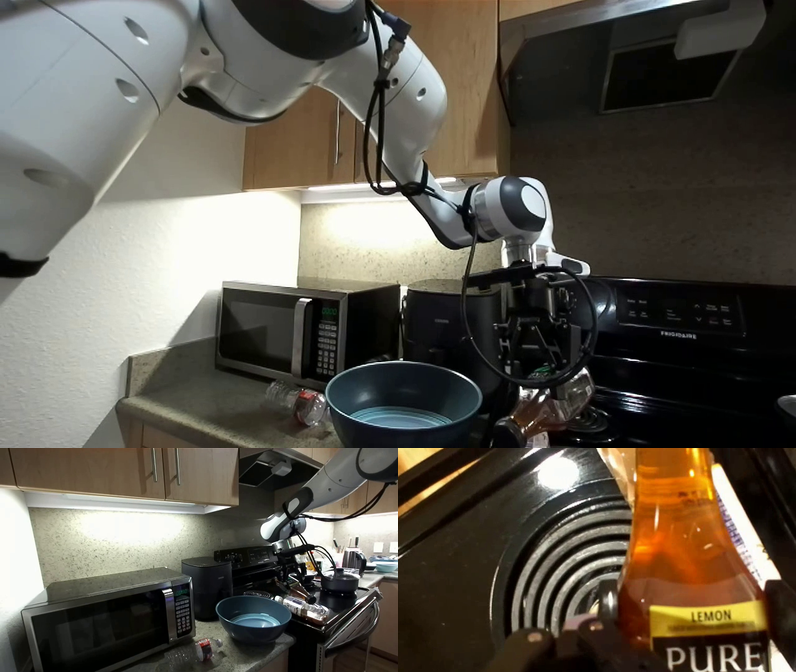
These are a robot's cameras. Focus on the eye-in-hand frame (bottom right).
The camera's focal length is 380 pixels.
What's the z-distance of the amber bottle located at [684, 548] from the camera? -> 15.0 cm.
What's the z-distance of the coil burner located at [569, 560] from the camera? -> 30.1 cm.
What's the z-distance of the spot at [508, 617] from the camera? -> 32.8 cm.
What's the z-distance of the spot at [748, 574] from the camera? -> 14.9 cm.
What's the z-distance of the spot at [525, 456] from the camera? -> 30.5 cm.
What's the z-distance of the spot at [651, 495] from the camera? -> 16.2 cm.
